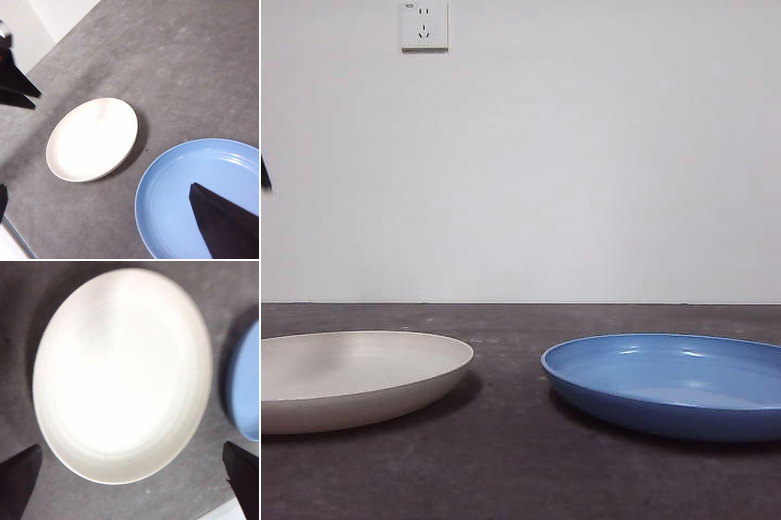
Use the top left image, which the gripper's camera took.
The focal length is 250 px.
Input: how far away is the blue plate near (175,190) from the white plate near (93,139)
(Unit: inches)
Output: Around 7.7 inches.
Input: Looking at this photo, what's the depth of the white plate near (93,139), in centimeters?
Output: Around 50.3 centimeters.
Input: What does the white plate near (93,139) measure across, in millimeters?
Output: Around 196 millimeters.
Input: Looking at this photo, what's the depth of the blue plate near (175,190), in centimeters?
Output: Around 36.8 centimeters.
